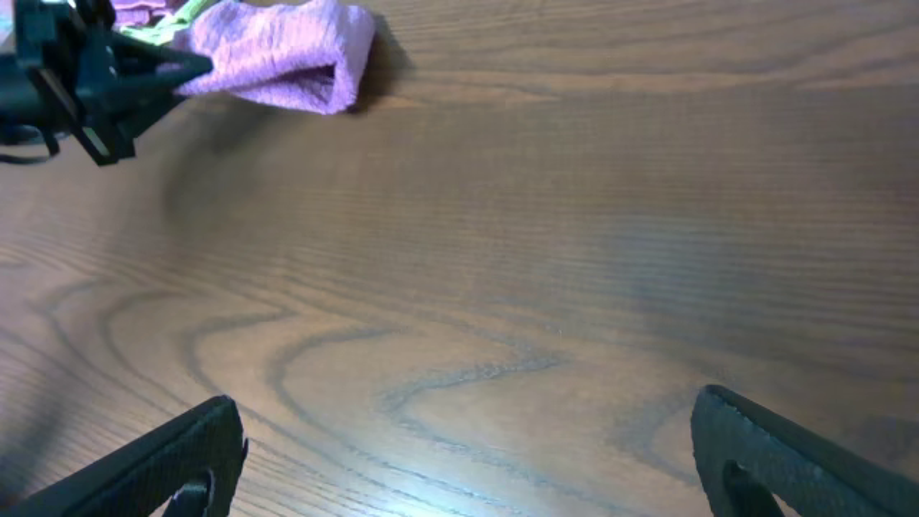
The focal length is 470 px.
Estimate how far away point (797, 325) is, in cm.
22.7
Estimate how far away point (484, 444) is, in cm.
25.9
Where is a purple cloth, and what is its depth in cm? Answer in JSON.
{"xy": [289, 50], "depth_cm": 34.8}
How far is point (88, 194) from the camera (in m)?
0.50
